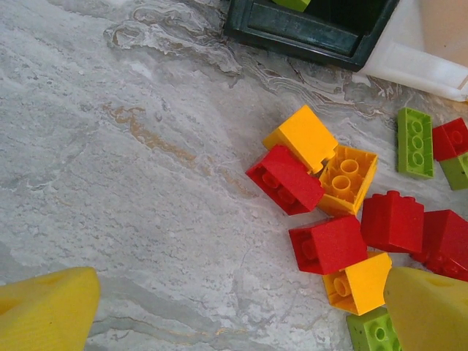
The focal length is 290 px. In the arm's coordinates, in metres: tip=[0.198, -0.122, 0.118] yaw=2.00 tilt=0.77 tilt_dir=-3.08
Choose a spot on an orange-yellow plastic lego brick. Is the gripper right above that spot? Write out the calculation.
Orange-yellow plastic lego brick: at (303, 133)
Spot straight below the gripper: (189, 268)
Gap right in the picture ≈ 0.072 m
Gap up in the picture ≈ 0.092 m
Picture right, in the arm's axes = (cos(yaw), sin(yaw)) = (cos(2.00), sin(2.00)) = (-0.416, 0.909)
Picture up, in the arm's axes = (-sin(yaw), cos(yaw)) = (-0.909, -0.416)
Move = gap right * picture right + gap up * picture up = 0.072 * (-0.416, 0.909) + 0.092 * (-0.909, -0.416) = (-0.114, 0.027) m
Goal = tip + move = (0.198, -0.122) + (-0.114, 0.027) = (0.084, -0.095) m
Distance to move = sqrt((-0.114)^2 + 0.027^2) = 0.117 m
Lined up (within 0.02 m)? 0.117 >= 0.02, so no
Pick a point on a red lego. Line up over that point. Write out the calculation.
Red lego: at (280, 173)
Spot straight below the gripper: (189, 268)
Gap right in the picture ≈ 0.053 m
Gap up in the picture ≈ 0.061 m
Picture right, in the arm's axes = (cos(yaw), sin(yaw)) = (cos(2.00), sin(2.00)) = (-0.416, 0.909)
Picture up, in the arm's axes = (-sin(yaw), cos(yaw)) = (-0.909, -0.416)
Move = gap right * picture right + gap up * picture up = 0.053 * (-0.416, 0.909) + 0.061 * (-0.909, -0.416) = (-0.077, 0.023) m
Goal = tip + move = (0.198, -0.122) + (-0.077, 0.023) = (0.121, -0.099) m
Distance to move = sqrt((-0.077)^2 + 0.023^2) = 0.080 m
Lined up before moving (within 0.02 m)? 0.080 >= 0.02, so no
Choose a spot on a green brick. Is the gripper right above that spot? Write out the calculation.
Green brick: at (414, 123)
Spot straight below the gripper: (189, 268)
Gap right in the picture ≈ 0.207 m
Gap up in the picture ≈ 0.128 m
Picture right, in the arm's axes = (cos(yaw), sin(yaw)) = (cos(2.00), sin(2.00)) = (-0.416, 0.909)
Picture up, in the arm's axes = (-sin(yaw), cos(yaw)) = (-0.909, -0.416)
Move = gap right * picture right + gap up * picture up = 0.207 * (-0.416, 0.909) + 0.128 * (-0.909, -0.416) = (-0.202, 0.135) m
Goal = tip + move = (0.198, -0.122) + (-0.202, 0.135) = (-0.004, 0.013) m
Distance to move = sqrt((-0.202)^2 + 0.135^2) = 0.243 m
Lined up (within 0.02 m)? 0.243 >= 0.02, so no
